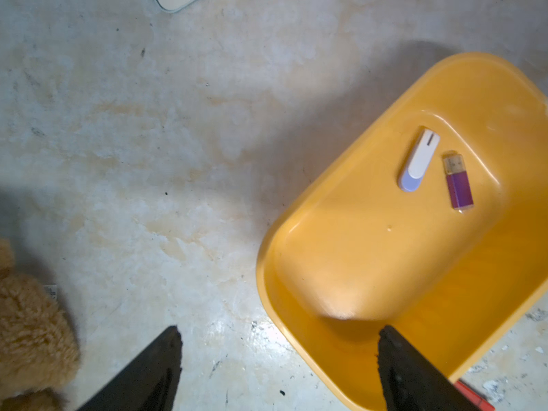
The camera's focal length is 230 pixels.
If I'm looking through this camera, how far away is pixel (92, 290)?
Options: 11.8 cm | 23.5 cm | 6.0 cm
23.5 cm
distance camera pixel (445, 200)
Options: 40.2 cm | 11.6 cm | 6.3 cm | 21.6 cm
21.6 cm
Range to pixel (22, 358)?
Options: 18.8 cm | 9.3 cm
18.8 cm
